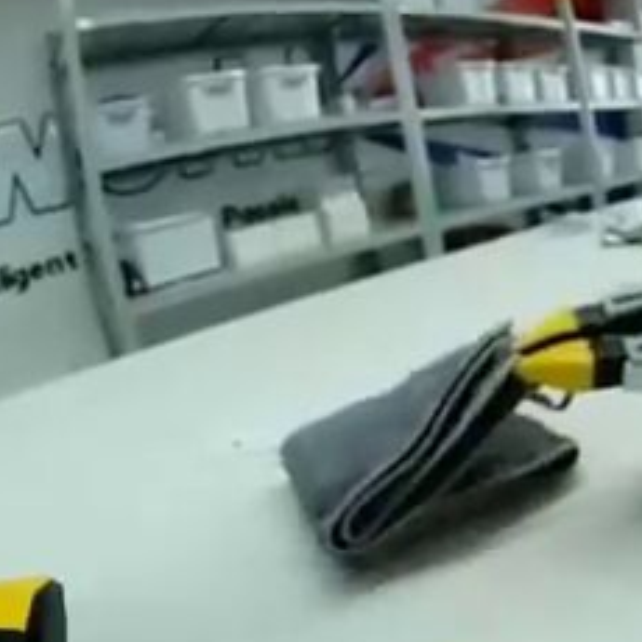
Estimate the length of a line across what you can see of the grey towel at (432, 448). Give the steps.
True size ≈ 14.9 cm
Edge pixels: (309, 512), (515, 406)
Apparent size = √((515 - 309)² + (512 - 406)²) = 232 px
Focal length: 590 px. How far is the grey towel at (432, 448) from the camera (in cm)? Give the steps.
Depth = focal length · true size / apparent size = 590 · 14.9 / 232 = 37.9 cm
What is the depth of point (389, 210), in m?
3.433
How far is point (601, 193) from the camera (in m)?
3.593
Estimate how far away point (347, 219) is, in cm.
289.1
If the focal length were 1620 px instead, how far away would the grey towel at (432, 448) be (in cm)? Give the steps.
Depth = focal length · true size / apparent size = 1620 · 14.9 / 232 = 104.0 cm
